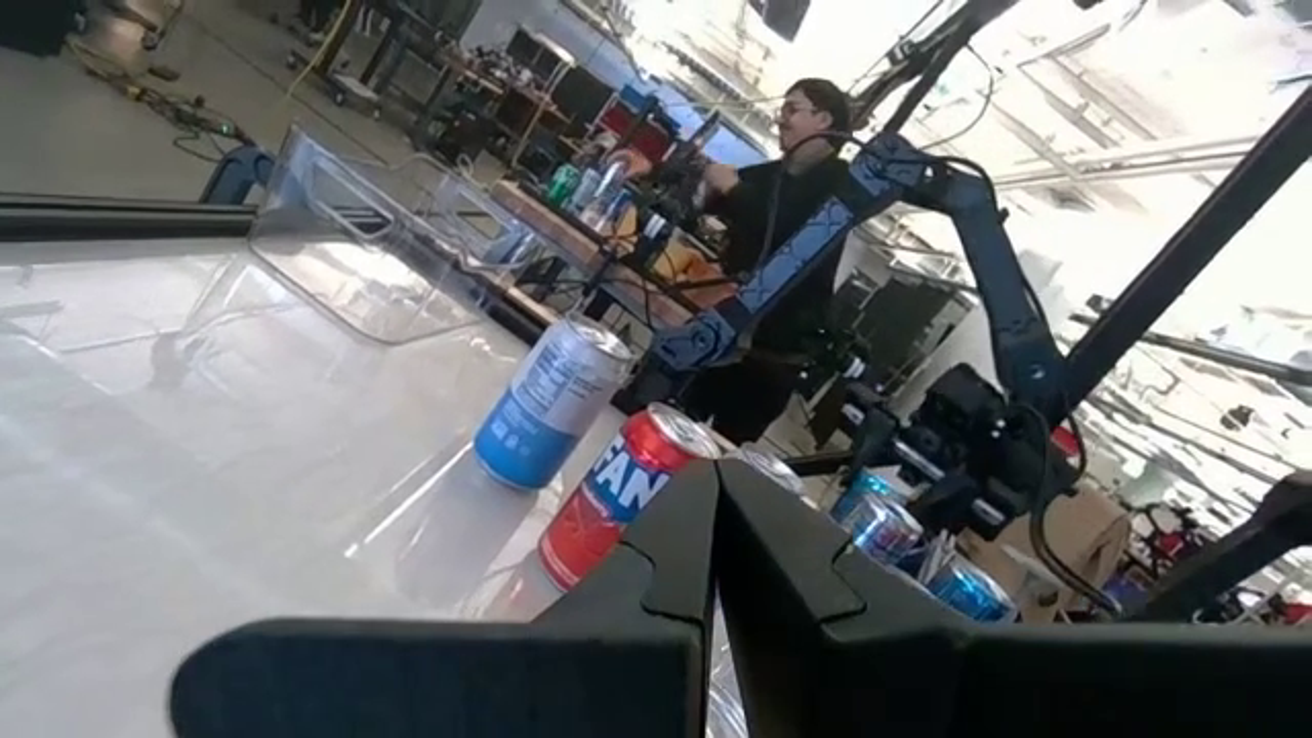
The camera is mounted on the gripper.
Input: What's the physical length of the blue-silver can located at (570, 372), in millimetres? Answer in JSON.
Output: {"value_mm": 126}
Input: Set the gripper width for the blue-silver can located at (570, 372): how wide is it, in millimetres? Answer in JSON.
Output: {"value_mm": 61}
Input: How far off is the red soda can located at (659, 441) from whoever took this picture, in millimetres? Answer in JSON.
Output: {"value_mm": 380}
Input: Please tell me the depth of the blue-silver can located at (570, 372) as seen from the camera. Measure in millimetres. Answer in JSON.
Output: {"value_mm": 451}
